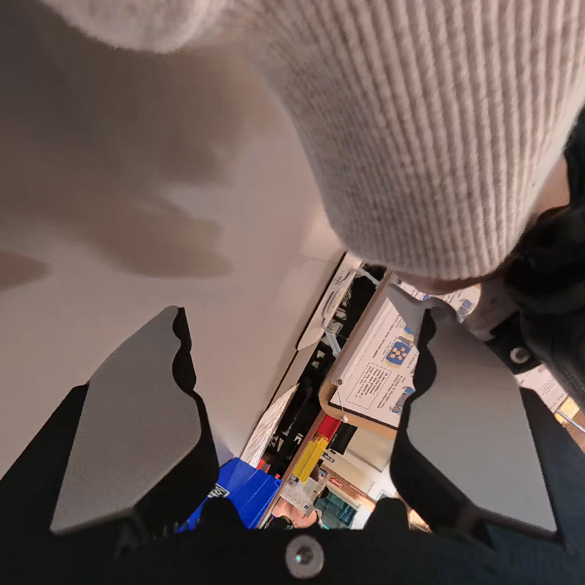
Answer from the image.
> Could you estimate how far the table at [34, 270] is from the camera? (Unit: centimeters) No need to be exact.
14 centimeters
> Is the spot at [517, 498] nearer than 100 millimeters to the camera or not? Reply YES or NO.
YES
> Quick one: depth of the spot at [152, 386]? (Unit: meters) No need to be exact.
0.09 meters
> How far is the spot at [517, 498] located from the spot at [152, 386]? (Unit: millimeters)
83 millimeters
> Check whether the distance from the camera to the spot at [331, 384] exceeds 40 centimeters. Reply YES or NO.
YES
